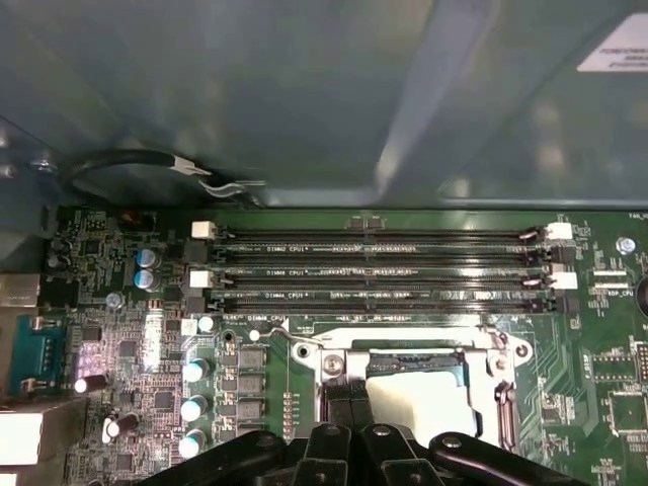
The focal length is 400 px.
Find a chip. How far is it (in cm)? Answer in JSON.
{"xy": [253, 356], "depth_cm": 16.5}
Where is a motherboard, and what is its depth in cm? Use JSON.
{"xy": [213, 323], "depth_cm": 16.6}
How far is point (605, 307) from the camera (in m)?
0.177
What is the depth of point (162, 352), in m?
0.170
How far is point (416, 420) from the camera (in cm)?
16.0
